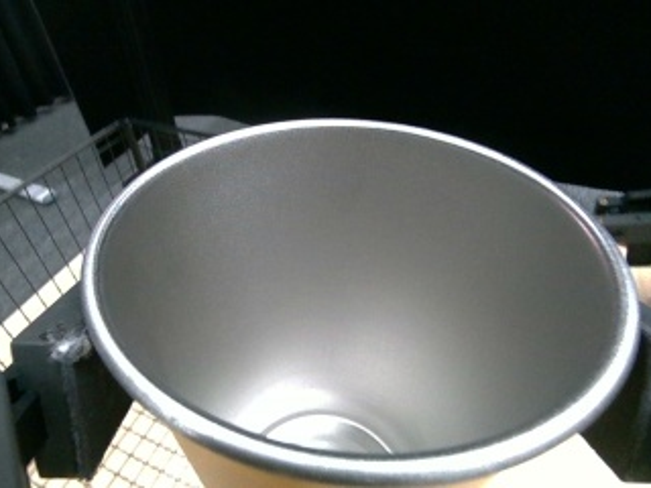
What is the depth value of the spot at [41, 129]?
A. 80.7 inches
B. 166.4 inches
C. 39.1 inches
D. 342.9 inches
A

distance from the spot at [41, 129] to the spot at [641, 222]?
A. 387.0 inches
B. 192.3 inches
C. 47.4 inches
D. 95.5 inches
D

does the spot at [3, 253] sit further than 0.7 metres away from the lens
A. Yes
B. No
A

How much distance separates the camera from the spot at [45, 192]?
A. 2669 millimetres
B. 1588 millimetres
B

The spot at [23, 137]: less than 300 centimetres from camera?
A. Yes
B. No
A

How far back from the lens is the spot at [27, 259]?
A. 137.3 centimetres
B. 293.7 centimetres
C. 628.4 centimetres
A

